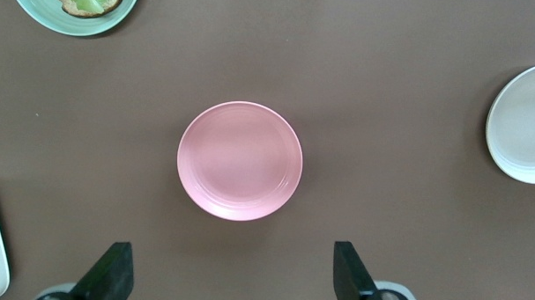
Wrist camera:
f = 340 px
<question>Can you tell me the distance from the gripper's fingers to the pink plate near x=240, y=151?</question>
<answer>About 39 cm.</answer>
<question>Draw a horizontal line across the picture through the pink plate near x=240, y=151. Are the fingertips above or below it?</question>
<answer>Below.</answer>
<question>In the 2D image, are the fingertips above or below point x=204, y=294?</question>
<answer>Above.</answer>
